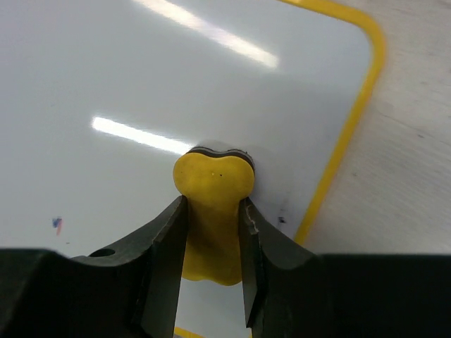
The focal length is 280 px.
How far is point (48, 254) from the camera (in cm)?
3.5
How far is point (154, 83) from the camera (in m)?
0.161
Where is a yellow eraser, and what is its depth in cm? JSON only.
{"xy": [213, 177], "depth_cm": 13.5}
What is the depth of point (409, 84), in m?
0.125
